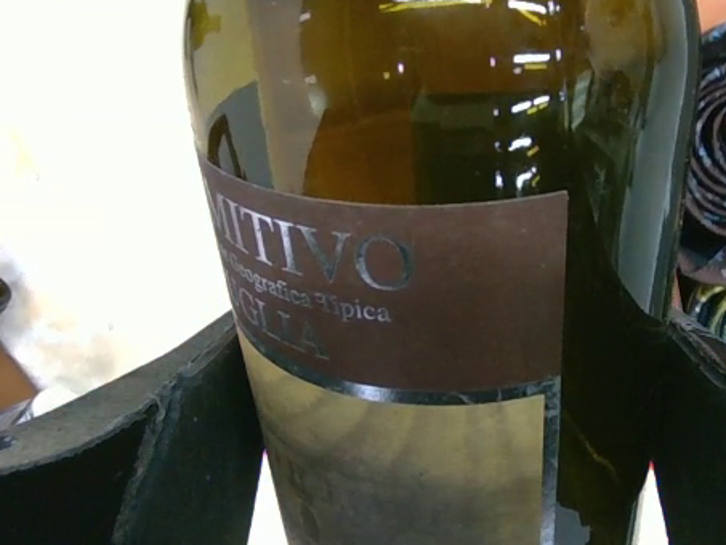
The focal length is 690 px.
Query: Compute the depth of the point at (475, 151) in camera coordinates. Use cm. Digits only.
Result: 7.3
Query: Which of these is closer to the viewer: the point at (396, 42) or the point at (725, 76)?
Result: point at (396, 42)
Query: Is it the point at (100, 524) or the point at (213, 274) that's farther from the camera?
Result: point at (213, 274)
